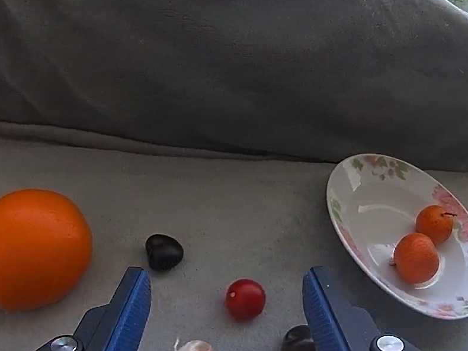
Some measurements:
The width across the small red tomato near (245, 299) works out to 24 millimetres.
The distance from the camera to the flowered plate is 323 millimetres.
